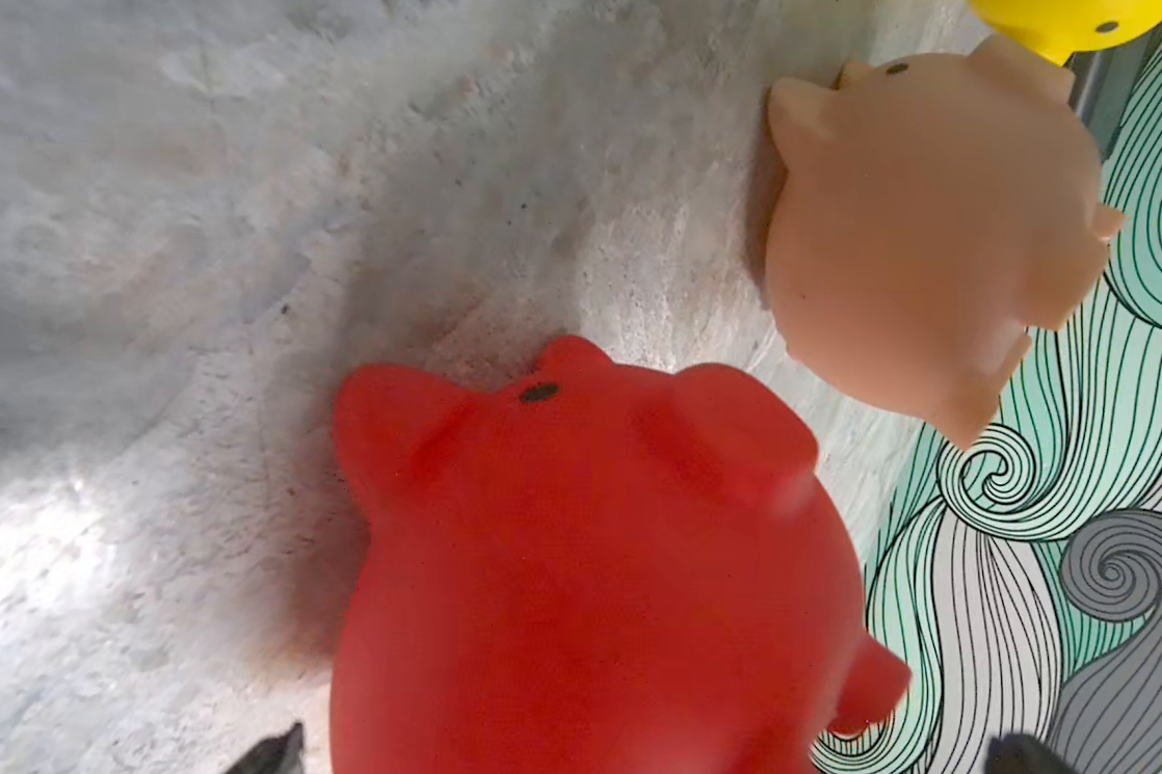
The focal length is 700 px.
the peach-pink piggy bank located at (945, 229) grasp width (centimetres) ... 11.8
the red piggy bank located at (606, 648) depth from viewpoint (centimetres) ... 10.7
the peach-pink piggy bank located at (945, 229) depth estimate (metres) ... 0.209
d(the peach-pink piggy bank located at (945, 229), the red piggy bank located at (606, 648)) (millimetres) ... 160
